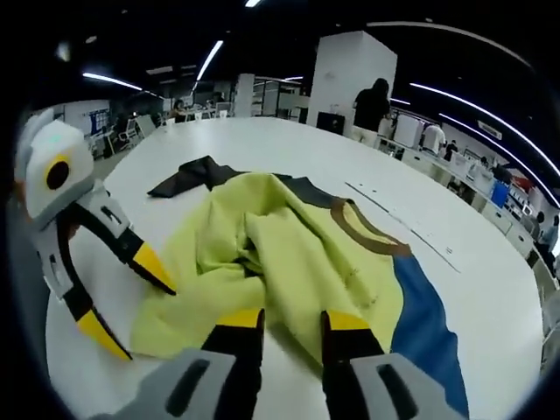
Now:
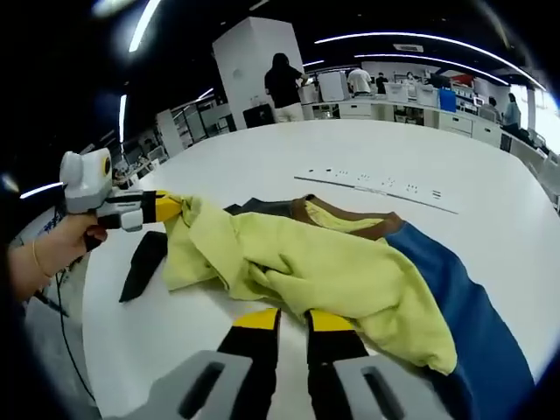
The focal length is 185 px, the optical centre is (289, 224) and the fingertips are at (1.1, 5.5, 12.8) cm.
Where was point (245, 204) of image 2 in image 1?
[297, 178]
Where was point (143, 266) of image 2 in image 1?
[187, 176]
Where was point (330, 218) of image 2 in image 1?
[357, 222]
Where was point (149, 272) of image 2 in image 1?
[190, 184]
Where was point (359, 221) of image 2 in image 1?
[377, 236]
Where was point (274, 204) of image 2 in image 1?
[319, 191]
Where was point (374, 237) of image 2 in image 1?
[383, 252]
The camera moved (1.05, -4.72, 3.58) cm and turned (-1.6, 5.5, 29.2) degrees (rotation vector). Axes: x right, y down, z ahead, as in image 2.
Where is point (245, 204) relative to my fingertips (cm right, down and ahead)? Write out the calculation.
Same point in image 1: (297, 178)
Lens distortion: small
Corrected for the turn = (297, 178) rotated by (1.6, -5.5, -29.2) degrees = (255, 179)
Shift in y = 179 - 204 = -25 px
Pixels from centre = 179 - 224 = -45 px
Depth = (focal length * move down - pixels from centre * move ahead) / shift = (185 * (-4.72) - (-45) * 3.58) / (-25) = (-873.2 - (-161.1)) / (-25) = -712.1 / (-25) = 28.5 cm
Right of the camera: about -6.9 cm
Down from the camera: about -3.2 cm
Offset = (right, down, depth) - fingertips = (-6.9, -3.2, 28.5) - (1.1, 5.5, 12.8) = (-8.0, -8.7, 15.7) cm
Between the fingers? no
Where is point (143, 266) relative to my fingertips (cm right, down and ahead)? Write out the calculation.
Same point in image 1: (187, 176)
Lens distortion: too large to triangulate
Estimated depth: about 22.2 cm
Right of the camera: about -23.5 cm
Down from the camera: about 6.7 cm
Offset = (right, down, depth) - fingertips = (-23.5, 6.7, 22.2) - (1.1, 5.5, 12.8) = (-24.6, 1.2, 9.4) cm
Between the fingers? no
